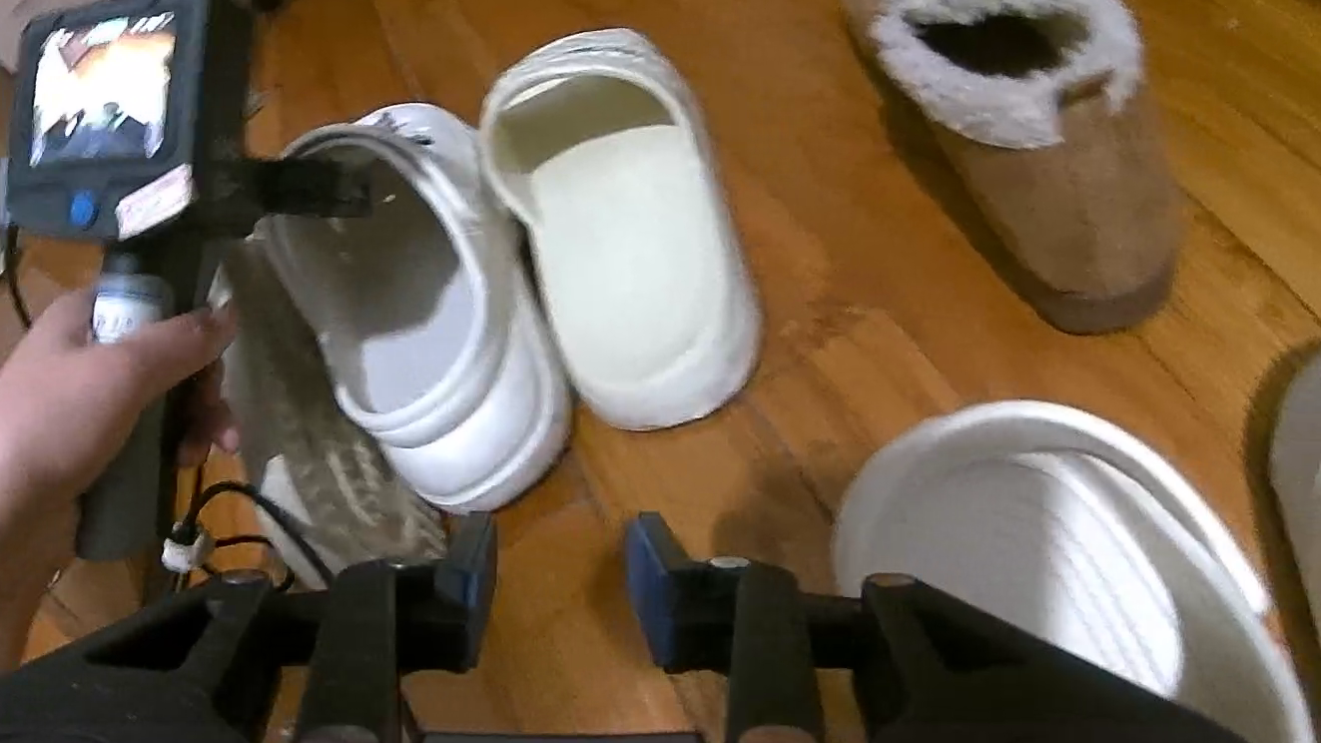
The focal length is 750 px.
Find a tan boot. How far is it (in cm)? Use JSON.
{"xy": [1056, 102], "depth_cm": 17.3}
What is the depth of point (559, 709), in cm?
24.9
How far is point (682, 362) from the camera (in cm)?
27.7
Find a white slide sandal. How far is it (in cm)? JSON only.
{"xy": [1101, 538], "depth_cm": 15.0}
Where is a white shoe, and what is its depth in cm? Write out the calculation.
Pixel: (596, 147)
Edges: (536, 267), (720, 191)
Size in the image = √((720 - 536)² + (267 - 191)²) = 199 px
Actual size ≈ 8.6 cm
Distance = focal length · actual size / size in the image = 750 · 8.6 / 199 = 32.4 cm
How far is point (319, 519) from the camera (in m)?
0.277
